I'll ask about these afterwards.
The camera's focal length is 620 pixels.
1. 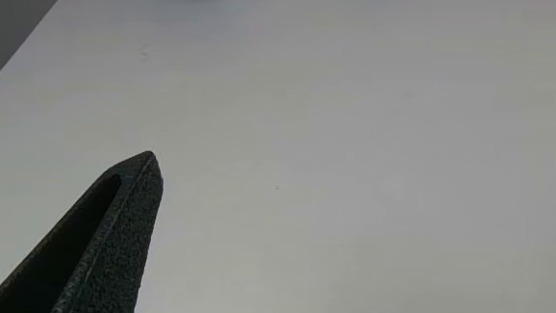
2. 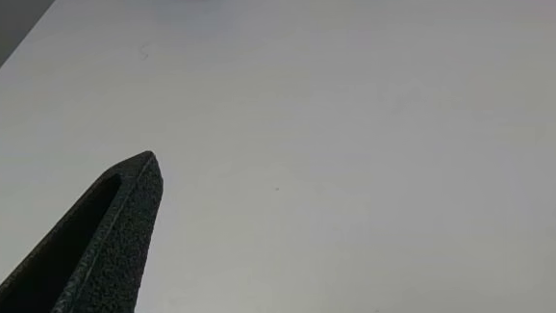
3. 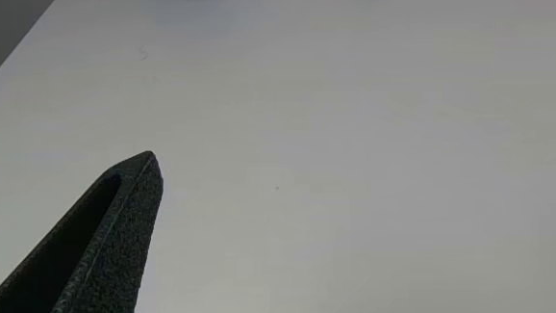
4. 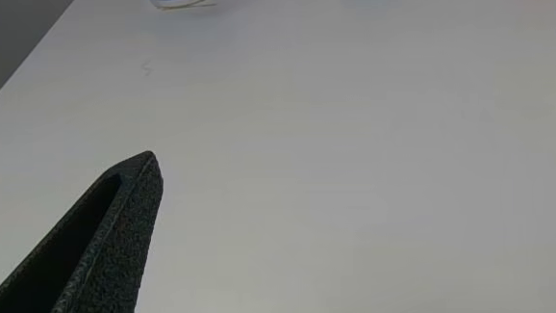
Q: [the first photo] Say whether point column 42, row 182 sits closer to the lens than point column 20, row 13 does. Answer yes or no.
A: Yes.
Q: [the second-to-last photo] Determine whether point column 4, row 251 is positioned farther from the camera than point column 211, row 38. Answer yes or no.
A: No.
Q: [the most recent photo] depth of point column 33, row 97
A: 45.7 cm.
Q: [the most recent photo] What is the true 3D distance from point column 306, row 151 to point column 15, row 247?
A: 15.6 cm.
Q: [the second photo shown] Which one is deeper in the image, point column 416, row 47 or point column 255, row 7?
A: Point column 255, row 7.
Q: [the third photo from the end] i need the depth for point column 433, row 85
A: 35.6 cm.
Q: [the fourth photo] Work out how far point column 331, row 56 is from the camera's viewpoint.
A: 42.4 cm.
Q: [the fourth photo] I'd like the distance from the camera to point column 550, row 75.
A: 35.6 cm.
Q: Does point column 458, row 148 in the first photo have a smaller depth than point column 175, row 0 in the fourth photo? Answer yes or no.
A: Yes.
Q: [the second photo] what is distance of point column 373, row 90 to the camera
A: 36.5 cm.
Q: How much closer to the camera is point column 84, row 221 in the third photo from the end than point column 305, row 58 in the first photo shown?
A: 30.7 cm.
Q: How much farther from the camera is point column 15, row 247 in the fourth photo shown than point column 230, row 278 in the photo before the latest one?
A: 5.5 cm.
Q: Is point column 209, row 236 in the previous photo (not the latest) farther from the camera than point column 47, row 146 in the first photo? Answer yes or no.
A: No.
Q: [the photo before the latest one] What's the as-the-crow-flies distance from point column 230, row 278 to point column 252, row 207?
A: 4.3 cm.
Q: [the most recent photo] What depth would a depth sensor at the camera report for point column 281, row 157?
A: 34.7 cm.
